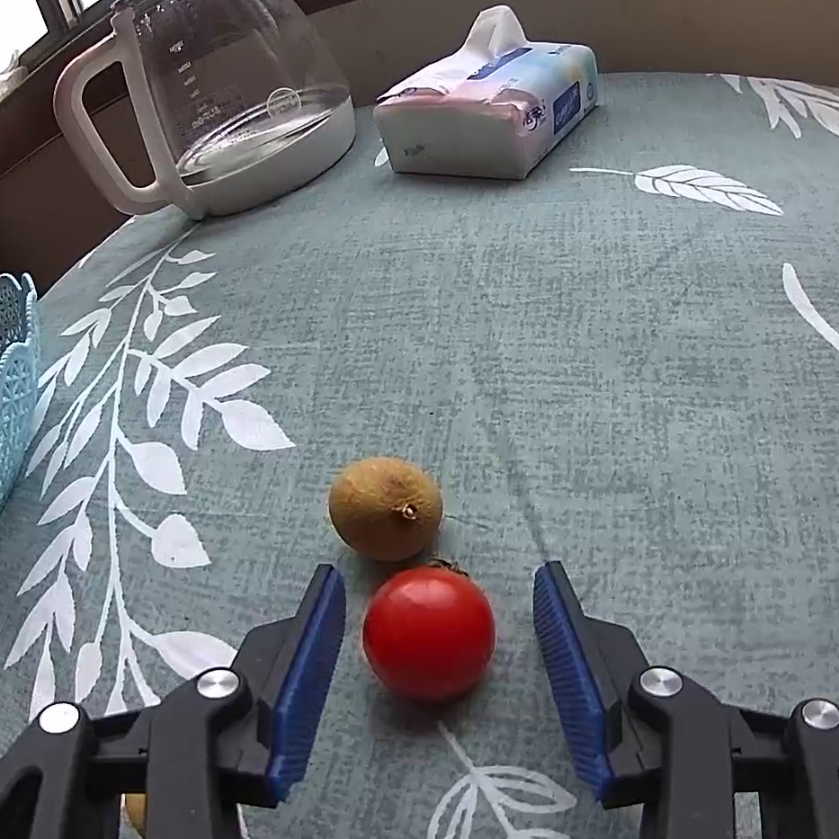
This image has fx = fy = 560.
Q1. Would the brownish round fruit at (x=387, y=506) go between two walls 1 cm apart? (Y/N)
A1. N

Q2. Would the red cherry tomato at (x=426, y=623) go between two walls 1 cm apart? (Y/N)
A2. N

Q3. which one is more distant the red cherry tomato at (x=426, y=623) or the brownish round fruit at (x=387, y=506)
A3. The brownish round fruit

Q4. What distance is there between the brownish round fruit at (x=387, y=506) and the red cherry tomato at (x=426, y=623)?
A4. 3.4 cm

